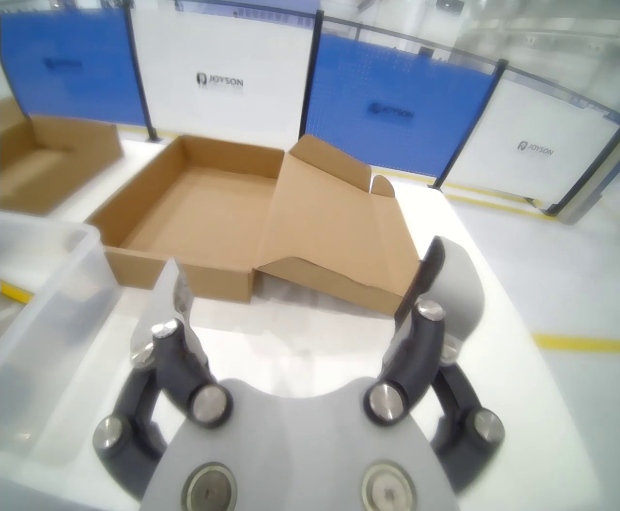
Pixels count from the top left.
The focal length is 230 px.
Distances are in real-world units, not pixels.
spatial distance the point at (521, 127) to the point at (525, 150) ... 0.27 meters.
the point at (525, 150) depth from viewpoint ... 2.20 meters.
nearer item, the point at (389, 30) vs the point at (82, 106) ... The point at (389, 30).
camera depth of the point at (540, 27) ... 1.54 meters.
